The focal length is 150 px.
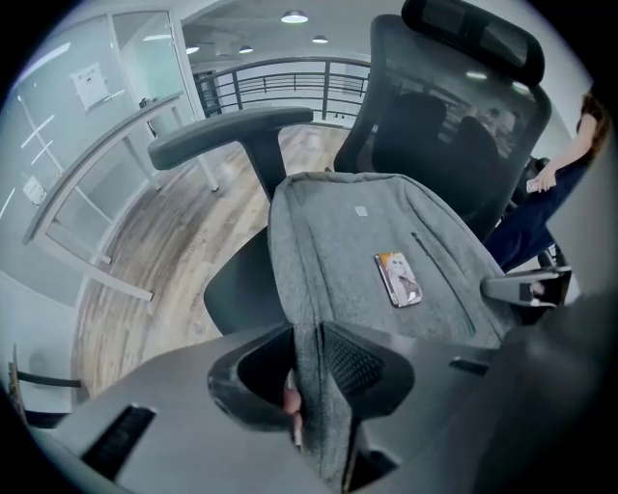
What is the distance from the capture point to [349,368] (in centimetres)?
7.2

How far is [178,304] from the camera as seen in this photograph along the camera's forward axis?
22.57 inches

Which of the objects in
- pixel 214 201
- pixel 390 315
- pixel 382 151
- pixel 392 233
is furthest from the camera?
pixel 214 201

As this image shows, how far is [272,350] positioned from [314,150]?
160.1cm

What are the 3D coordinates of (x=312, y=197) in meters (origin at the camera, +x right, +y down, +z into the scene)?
(0.007, -0.080, 0.221)

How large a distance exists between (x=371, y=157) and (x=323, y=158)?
3.492 ft

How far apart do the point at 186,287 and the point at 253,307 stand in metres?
0.739

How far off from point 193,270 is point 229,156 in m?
1.287

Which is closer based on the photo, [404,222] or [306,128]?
[404,222]

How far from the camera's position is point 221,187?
1.016 metres

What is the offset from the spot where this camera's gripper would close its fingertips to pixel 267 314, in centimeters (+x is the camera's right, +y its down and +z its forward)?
(-5.7, 2.7, 5.5)

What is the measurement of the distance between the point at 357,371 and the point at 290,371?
2.34 inches

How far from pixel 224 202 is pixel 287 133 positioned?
1.314 meters

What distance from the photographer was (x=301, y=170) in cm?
110.8

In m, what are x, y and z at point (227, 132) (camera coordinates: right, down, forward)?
(-0.078, -0.112, 0.108)

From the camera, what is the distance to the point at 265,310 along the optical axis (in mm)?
167

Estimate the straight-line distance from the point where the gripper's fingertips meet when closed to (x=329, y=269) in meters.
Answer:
0.062

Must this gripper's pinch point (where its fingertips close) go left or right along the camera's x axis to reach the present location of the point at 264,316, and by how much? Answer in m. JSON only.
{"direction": "left", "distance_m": 0.062}

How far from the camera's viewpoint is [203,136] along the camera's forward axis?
0.092 meters

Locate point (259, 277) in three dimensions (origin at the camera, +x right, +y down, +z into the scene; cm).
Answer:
(-6.5, 3.9, 18.6)

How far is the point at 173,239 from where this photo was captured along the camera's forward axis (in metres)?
0.763

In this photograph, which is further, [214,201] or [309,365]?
[214,201]

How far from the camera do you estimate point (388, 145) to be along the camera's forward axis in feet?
0.902

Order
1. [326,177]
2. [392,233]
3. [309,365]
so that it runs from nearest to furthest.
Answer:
[309,365]
[392,233]
[326,177]

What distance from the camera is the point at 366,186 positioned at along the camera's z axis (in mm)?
244

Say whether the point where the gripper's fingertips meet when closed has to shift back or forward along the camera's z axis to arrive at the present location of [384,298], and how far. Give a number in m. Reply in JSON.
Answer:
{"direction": "forward", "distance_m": 0.038}

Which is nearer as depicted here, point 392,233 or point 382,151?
point 392,233
